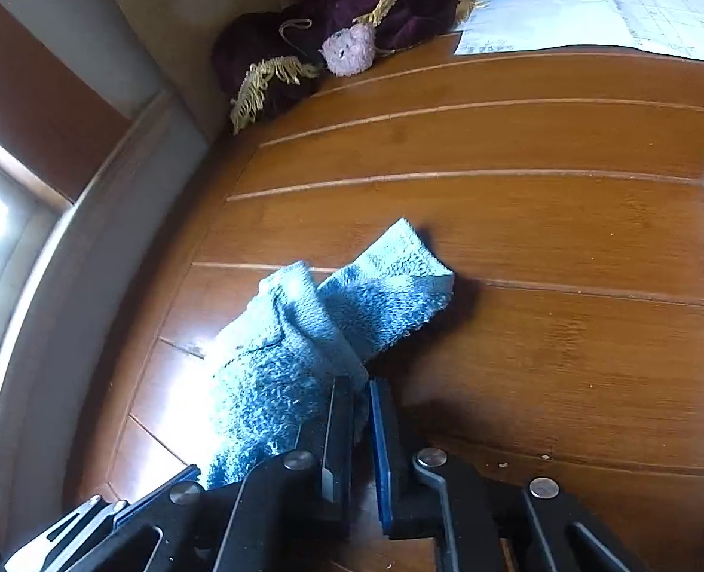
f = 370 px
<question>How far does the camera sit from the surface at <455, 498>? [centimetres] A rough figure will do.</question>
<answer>6 cm.</answer>
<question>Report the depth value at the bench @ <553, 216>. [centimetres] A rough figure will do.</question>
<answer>14 cm.</answer>
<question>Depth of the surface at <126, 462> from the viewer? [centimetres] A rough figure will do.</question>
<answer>21 cm.</answer>
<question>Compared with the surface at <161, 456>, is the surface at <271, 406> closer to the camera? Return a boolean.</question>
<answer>True</answer>
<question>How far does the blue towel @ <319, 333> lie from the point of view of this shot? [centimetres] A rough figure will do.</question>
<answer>12 cm.</answer>
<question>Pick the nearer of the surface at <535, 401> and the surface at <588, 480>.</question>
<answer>The surface at <588, 480>.</answer>
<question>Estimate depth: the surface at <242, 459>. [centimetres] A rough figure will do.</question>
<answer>11 cm.</answer>
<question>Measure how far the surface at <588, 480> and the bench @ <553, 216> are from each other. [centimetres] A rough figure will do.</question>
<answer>11 cm.</answer>
